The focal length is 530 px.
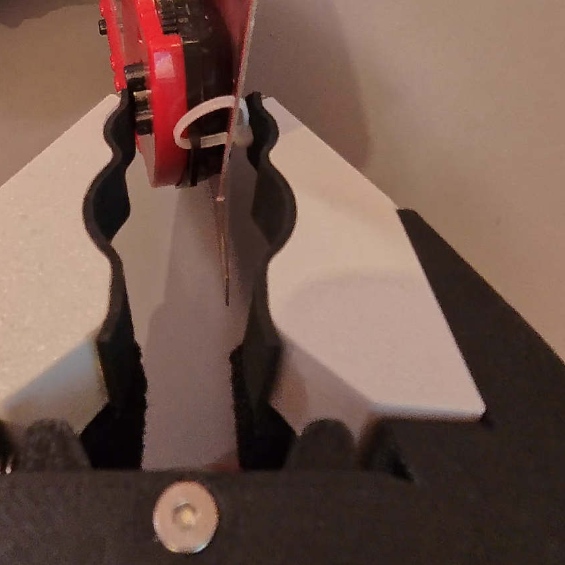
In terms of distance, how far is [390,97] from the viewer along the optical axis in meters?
0.181

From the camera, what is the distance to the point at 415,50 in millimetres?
182

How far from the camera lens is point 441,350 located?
0.078 metres

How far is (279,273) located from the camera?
8.4cm

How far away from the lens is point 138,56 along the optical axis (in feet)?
0.391

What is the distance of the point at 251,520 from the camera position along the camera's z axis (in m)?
0.057

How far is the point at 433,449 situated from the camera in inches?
2.72
